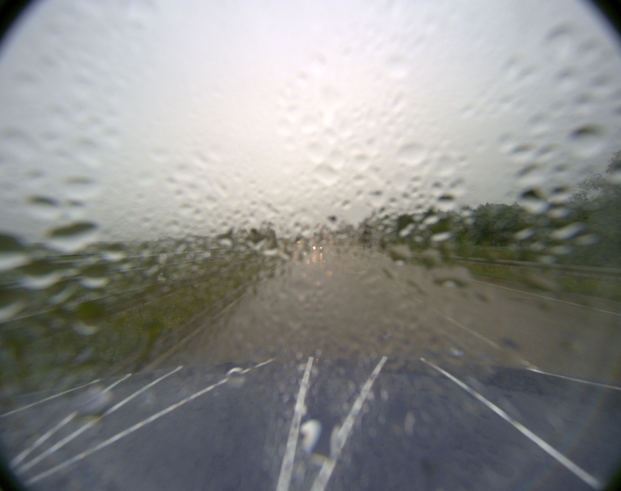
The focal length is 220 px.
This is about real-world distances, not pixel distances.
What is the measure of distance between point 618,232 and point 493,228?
81784 millimetres

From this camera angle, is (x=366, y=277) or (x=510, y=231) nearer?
(x=366, y=277)

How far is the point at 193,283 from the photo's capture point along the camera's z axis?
564 cm

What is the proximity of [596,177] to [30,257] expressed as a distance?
26.1 metres

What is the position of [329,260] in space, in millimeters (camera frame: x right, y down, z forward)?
(1708, 1223, 21545)

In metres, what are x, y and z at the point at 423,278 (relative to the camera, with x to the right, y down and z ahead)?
(5.21, 1.44, 10.14)

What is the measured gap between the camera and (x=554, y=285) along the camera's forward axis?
270 inches

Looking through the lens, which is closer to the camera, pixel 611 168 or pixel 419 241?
pixel 611 168

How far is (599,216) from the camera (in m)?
8.95

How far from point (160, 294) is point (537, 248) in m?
75.7

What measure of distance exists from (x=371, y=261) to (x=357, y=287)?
1239cm

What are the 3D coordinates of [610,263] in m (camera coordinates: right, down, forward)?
(11.78, 0.61, 8.60)

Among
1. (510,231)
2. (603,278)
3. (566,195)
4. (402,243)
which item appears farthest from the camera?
(510,231)

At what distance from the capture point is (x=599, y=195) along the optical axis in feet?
32.4

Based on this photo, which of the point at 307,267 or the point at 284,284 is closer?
the point at 284,284

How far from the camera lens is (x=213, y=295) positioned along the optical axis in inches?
264

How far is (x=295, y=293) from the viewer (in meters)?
7.45

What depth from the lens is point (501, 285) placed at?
837 cm

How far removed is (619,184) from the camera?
26.3 feet

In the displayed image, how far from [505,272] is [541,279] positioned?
2.15m

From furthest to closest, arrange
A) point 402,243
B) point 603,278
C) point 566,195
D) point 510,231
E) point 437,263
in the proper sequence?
point 510,231 > point 402,243 > point 437,263 > point 566,195 > point 603,278

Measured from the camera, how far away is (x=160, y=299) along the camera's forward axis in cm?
435

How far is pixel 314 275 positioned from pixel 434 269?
810 cm
